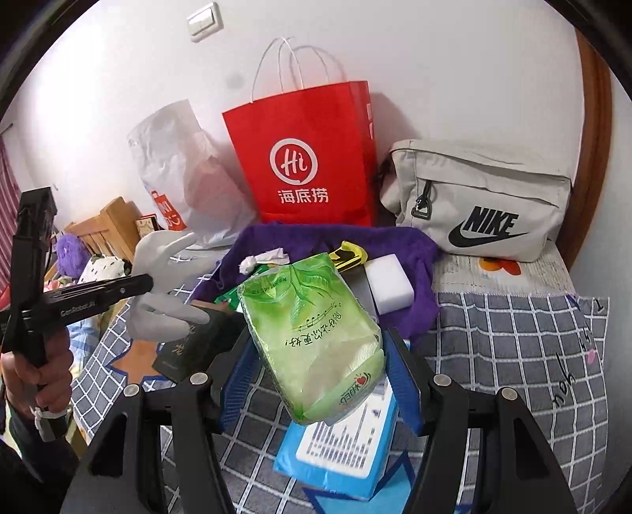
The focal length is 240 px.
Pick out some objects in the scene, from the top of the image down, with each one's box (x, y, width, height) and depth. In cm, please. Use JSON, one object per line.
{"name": "red paper bag", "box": [223, 81, 154, 145], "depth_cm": 35.3}
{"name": "white plastic bag", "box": [128, 100, 128, 148], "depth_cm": 35.1}
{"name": "beige Nike bag", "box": [381, 140, 190, 122], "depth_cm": 28.9}
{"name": "purple cloth", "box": [193, 223, 248, 116], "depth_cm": 34.2}
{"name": "white glove", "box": [126, 231, 90, 111], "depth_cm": 19.4}
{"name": "white sponge", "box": [364, 254, 50, 60], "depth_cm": 29.8}
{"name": "black wallet", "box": [152, 300, 94, 83], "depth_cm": 24.3}
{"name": "blue white package", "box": [274, 378, 123, 122], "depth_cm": 15.4}

